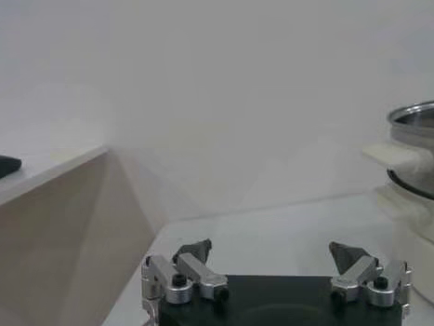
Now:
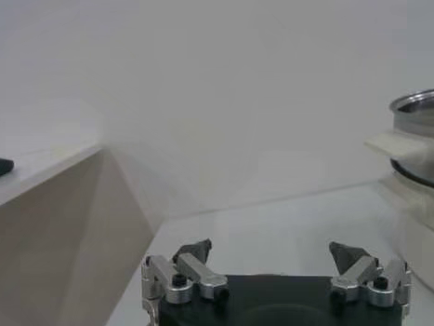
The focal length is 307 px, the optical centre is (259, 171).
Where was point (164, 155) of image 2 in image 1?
[167, 158]
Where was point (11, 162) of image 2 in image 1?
[19, 161]
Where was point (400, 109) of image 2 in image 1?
[397, 120]
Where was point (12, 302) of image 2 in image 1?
[12, 299]
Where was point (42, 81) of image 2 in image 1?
[51, 83]
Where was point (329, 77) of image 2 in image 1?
[331, 87]
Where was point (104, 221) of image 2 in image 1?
[106, 222]
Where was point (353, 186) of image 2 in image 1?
[352, 195]
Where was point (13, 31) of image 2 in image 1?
[25, 34]
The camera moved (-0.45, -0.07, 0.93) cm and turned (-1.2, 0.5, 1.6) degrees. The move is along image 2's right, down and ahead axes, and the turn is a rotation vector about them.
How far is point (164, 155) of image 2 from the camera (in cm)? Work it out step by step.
Same point in image 1: (167, 158)
Lens distortion: small
With the camera's turn undone = (167, 158) rotated by (1.2, -0.5, -1.6) degrees = (164, 154)
Disparity in y = 154 - 155 = -1 px, too small to triangulate
Depth ≈ 65.9 cm
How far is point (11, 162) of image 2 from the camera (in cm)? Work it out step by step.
Same point in image 1: (19, 161)
Lens distortion: small
With the camera's turn undone = (19, 161) rotated by (1.2, -0.5, -1.6) degrees = (14, 161)
Disparity in x = 14 - 11 = 3 px, too small to triangulate
Depth ≈ 48.6 cm
